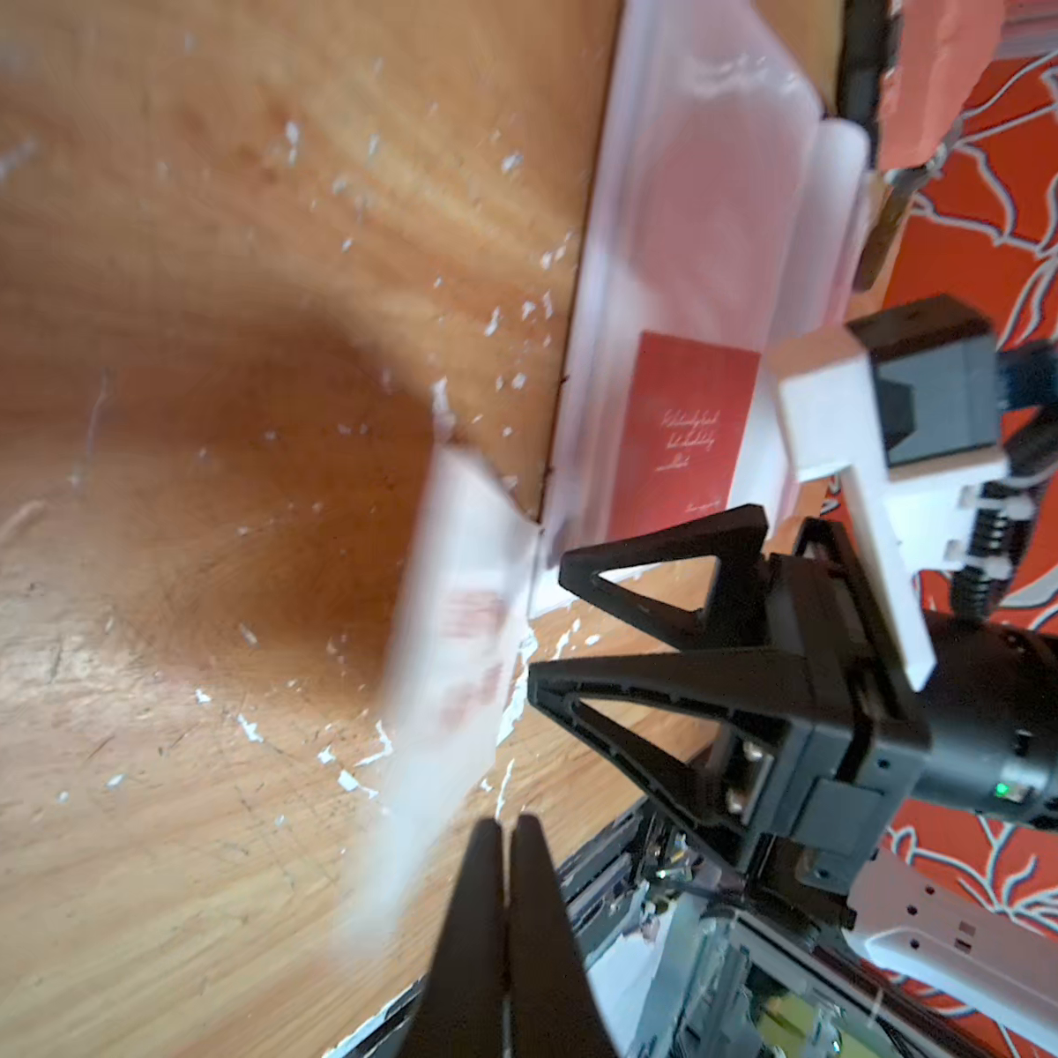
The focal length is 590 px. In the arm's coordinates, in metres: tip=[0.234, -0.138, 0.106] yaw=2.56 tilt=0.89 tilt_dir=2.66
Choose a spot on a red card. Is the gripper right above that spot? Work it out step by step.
Red card: pixel (692, 383)
Going straight down, the gripper lands at: (231, 640)
Offset right in the image ≈ 0.232 m
Offset up in the image ≈ 0.026 m
Image right, in the arm's axes = (cos(yaw), sin(yaw)) = (cos(2.56), sin(2.56)) = (-0.836, 0.549)
Image up, in the arm's axes = (-sin(yaw), cos(yaw)) = (-0.549, -0.836)
Move = offset right × image right + offset up × image up = 0.232 × (-0.836, 0.549) + 0.026 × (-0.549, -0.836) = (-0.208, 0.106) m
Goal = tip + move = (0.234, -0.138) + (-0.208, 0.106) = (0.026, -0.032) m
Length of the move = √((-0.208)² + 0.106²) = 0.233 m
Lined up (within 0.02 m)? 0.233 ≥ 0.02, so no
